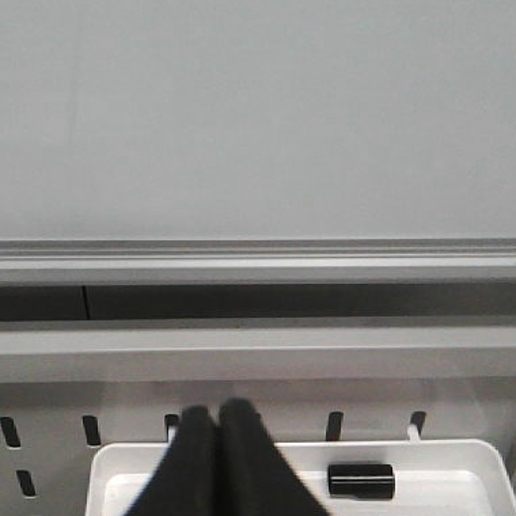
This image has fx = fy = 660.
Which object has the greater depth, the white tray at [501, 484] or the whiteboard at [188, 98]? the white tray
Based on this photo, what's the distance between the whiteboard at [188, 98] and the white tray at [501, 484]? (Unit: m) 0.236 m
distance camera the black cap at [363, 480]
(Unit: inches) 13.1 in
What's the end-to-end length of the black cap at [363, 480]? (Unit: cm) 3.2 cm
